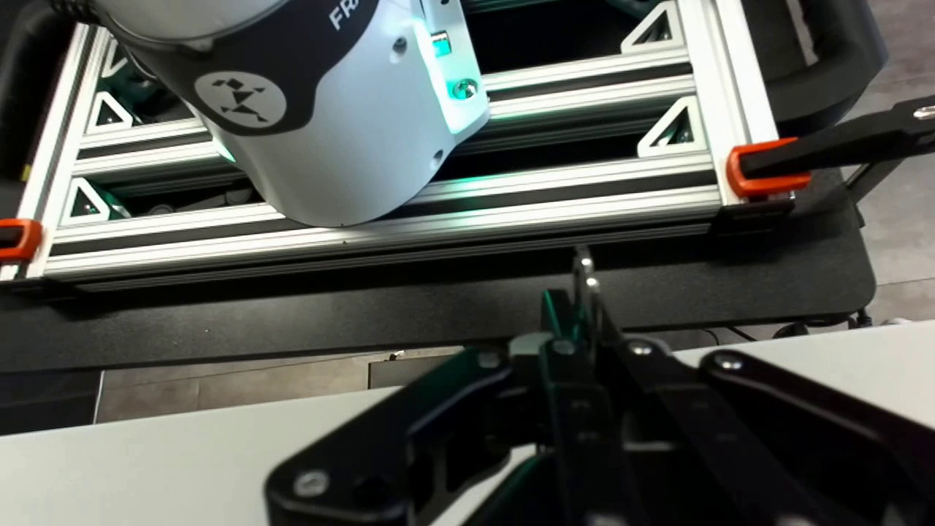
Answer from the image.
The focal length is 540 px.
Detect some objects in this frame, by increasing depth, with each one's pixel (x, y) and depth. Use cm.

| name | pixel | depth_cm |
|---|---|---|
| black orange clamp | [879, 142] | 26.3 |
| silver aluminum frame | [729, 88] | 31.8 |
| black orange clamp | [29, 237] | 36.7 |
| silver aluminum frame | [33, 205] | 38.7 |

